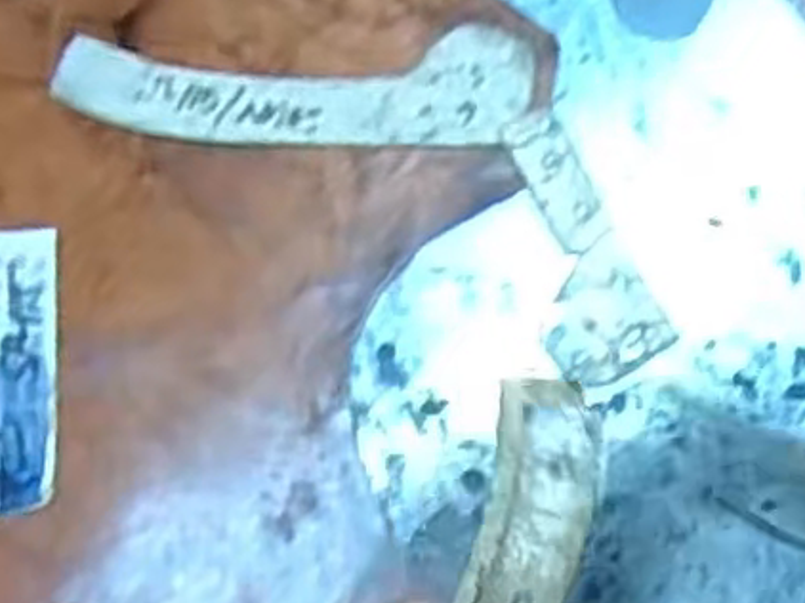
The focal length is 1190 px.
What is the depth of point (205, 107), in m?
0.53
